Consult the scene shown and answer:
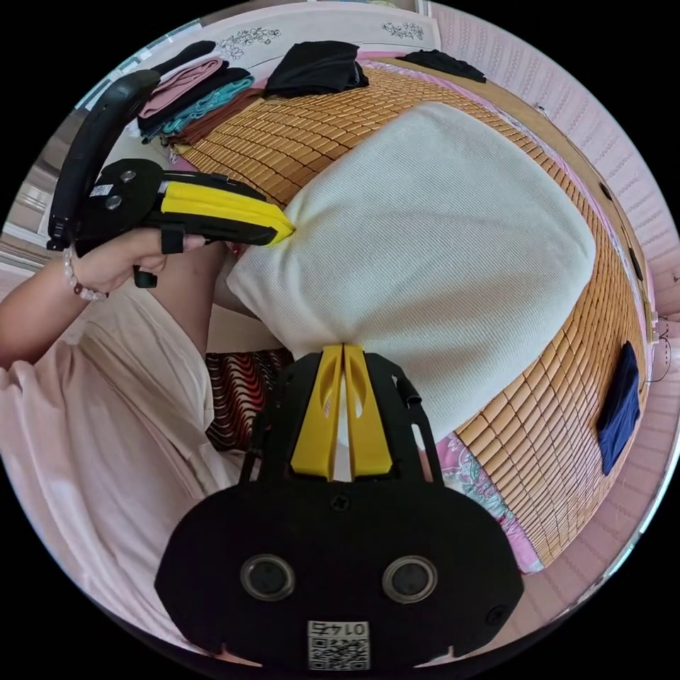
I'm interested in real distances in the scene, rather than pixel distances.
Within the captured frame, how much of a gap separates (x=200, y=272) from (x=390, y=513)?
40.2 cm

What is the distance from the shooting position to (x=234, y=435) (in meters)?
0.29

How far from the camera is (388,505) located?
0.04 metres

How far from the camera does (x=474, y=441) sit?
0.23 metres

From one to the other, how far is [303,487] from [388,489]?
2.4cm

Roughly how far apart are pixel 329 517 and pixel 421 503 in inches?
1.01

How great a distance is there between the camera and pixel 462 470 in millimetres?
237

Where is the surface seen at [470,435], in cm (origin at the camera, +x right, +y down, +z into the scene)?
(19.4, 13.0, 23.3)

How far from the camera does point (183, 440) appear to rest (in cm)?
17.1

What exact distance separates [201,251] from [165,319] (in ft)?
0.49

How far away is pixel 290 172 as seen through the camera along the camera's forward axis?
262 mm

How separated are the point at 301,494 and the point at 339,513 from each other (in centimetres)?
1.2

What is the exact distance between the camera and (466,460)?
23.5 cm

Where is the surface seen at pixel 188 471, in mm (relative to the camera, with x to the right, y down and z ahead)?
(-161, 133, 148)

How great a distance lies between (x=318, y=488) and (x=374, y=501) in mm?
16

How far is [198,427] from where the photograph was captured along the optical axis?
0.22 meters

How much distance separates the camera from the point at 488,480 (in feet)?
0.75

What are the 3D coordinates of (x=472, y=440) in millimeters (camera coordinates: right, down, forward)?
(198, 138, 232)
